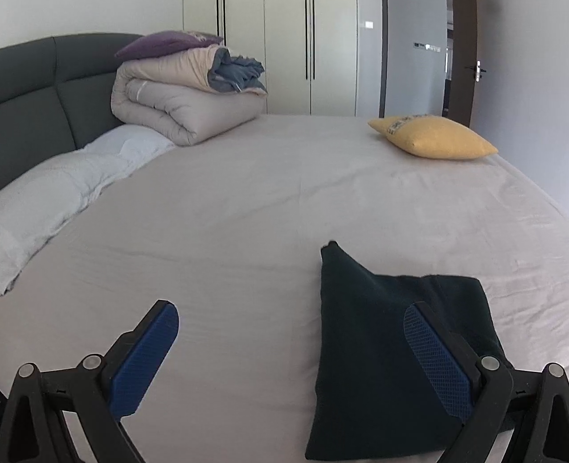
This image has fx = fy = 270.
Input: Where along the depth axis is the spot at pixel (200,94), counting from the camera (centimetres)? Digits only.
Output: 104.4
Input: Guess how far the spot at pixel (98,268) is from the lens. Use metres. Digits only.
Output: 0.472
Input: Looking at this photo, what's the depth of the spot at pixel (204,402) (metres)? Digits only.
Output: 0.269
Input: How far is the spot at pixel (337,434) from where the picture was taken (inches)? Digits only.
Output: 8.6
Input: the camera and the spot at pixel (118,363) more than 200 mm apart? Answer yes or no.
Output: No
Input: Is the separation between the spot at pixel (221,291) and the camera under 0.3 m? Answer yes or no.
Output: No
